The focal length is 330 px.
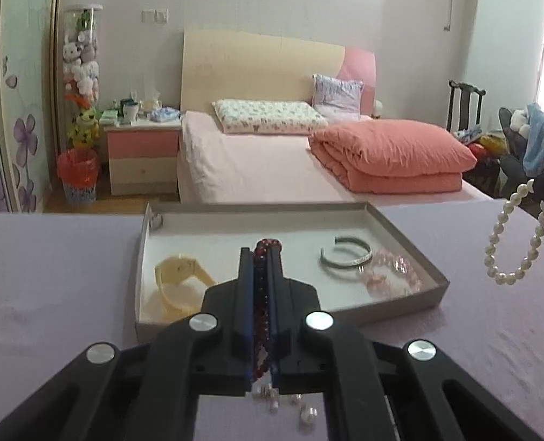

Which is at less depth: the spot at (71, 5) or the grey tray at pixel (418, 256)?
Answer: the grey tray at pixel (418, 256)
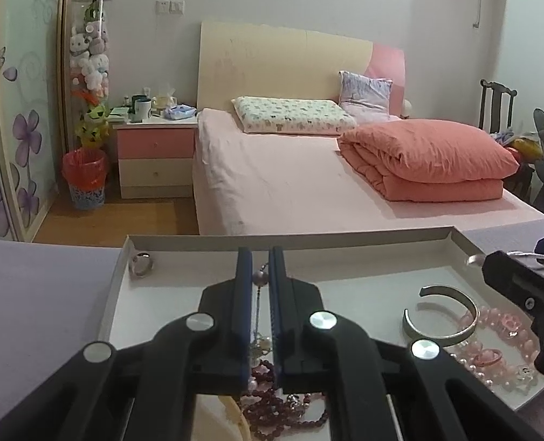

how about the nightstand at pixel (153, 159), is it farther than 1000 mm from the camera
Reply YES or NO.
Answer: YES
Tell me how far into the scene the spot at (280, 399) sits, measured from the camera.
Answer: 176 mm
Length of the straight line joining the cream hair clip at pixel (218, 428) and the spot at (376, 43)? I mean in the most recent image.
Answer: 2420 mm
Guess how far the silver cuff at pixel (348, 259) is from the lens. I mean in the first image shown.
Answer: 420 mm
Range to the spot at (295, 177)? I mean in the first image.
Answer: 1415 mm
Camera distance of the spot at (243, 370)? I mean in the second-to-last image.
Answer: 71 mm
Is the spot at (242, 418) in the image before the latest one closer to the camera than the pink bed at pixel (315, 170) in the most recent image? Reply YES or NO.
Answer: YES
